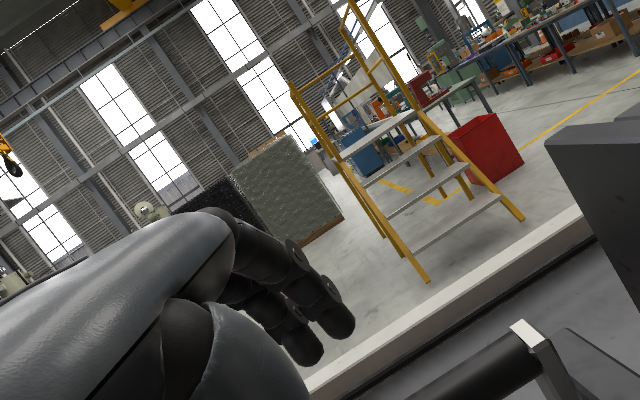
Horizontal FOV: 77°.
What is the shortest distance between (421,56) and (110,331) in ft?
60.936

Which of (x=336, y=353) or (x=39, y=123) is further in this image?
(x=39, y=123)

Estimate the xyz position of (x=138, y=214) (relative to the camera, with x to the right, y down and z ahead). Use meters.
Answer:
(-5.900, 0.471, 13.157)

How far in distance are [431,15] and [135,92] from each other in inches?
489.69

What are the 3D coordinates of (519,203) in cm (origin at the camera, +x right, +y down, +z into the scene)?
(151.0, 2.6, 306.3)

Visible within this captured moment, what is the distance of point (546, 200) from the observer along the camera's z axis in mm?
2850

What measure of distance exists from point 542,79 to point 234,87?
12816 mm

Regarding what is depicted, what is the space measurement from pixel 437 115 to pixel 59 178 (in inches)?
608.22

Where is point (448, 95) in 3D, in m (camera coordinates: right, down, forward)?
(1.431, -1.163, 4.506)

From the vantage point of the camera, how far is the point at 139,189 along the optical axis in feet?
56.400

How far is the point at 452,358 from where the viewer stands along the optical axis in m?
0.643

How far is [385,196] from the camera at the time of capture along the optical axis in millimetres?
5895

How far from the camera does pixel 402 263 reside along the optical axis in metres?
3.374

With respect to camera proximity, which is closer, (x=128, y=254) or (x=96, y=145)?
(x=128, y=254)

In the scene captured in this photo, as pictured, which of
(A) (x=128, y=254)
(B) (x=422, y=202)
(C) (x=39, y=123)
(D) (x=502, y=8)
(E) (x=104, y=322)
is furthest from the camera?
(C) (x=39, y=123)

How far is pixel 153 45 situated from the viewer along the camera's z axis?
16.039 metres

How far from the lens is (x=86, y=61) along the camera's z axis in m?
15.802

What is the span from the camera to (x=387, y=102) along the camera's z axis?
4.047 m

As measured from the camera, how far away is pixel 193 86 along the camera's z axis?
55.058 ft

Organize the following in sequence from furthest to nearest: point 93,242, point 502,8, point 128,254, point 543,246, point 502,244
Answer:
point 93,242 → point 502,8 → point 502,244 → point 543,246 → point 128,254

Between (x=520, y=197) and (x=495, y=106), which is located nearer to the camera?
(x=520, y=197)

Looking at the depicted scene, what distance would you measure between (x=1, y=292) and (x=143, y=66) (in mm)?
9672

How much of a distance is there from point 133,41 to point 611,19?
16.401 m
